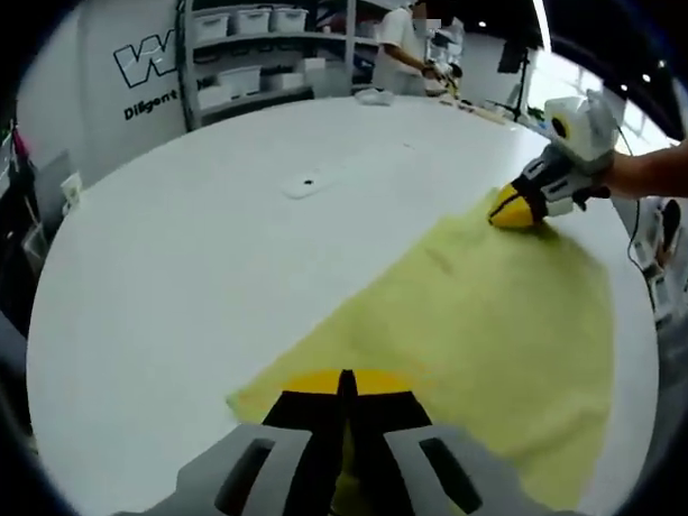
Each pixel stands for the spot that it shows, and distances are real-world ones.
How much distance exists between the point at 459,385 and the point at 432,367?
2.0 centimetres

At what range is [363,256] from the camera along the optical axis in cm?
18.8

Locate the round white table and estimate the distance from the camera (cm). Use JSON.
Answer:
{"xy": [185, 273], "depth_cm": 16.9}

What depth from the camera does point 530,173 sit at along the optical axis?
0.637 feet

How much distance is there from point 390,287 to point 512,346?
0.098m

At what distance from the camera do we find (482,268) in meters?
0.175

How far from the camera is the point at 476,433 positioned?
8.7 centimetres

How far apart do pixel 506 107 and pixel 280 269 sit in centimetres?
210.6

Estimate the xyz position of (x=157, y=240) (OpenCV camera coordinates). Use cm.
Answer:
(-19.9, -1.9, 19.7)

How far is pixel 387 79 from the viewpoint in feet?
3.604

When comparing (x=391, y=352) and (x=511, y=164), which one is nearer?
(x=391, y=352)

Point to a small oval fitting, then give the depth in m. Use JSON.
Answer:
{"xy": [308, 183], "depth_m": 0.271}

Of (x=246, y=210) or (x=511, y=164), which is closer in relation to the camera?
(x=246, y=210)

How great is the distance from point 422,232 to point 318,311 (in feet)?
0.400

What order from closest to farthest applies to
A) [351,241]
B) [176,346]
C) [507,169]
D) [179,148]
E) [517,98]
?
1. [176,346]
2. [351,241]
3. [507,169]
4. [179,148]
5. [517,98]

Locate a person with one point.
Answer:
(398,43)

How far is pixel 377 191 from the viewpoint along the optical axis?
0.261m

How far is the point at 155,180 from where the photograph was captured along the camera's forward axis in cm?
31.1

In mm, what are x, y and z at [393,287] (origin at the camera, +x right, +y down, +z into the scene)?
(34, 20, 160)

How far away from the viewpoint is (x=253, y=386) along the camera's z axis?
0.364 ft

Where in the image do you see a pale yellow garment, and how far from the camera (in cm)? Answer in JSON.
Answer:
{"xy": [489, 318], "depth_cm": 14.1}
